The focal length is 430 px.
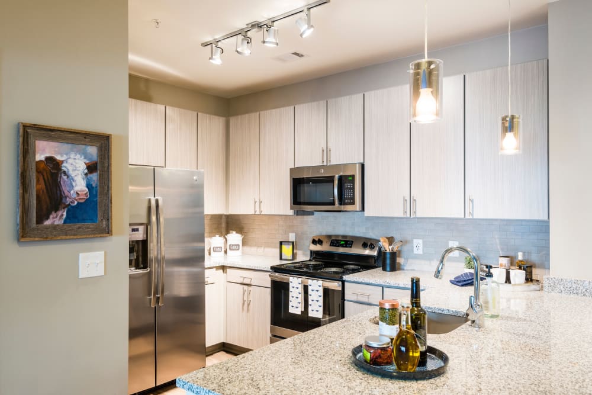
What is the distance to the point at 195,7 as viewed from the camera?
2631 mm

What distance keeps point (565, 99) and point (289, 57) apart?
6.72 feet

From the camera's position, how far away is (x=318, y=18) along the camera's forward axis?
9.22 feet

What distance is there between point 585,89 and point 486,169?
0.76 metres

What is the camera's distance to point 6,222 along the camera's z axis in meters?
1.86

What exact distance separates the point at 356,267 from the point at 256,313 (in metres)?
1.02

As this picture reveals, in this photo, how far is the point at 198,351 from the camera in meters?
3.65

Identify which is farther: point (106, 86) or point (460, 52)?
point (460, 52)

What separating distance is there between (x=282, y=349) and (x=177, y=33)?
7.92 ft

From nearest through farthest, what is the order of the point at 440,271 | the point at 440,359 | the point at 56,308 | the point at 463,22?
the point at 440,359
the point at 440,271
the point at 56,308
the point at 463,22

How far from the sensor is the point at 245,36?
295cm

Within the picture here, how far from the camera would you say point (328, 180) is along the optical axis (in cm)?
372

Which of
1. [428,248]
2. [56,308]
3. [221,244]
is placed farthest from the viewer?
[221,244]

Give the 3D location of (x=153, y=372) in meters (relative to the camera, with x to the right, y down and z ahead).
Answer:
(-1.11, 1.36, 3.31)

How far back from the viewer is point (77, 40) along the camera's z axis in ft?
6.84

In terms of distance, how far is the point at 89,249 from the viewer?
2.12m

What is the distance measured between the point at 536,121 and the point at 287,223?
2.49 m

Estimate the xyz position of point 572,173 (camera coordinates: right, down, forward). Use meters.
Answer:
(1.58, -0.14, 2.44)

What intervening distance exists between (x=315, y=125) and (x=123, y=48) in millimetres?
1962

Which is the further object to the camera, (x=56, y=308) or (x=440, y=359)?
(x=56, y=308)

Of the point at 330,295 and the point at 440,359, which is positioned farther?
the point at 330,295

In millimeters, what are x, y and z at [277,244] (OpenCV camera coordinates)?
(-193, 501, 4555)

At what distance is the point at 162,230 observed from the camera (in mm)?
3342
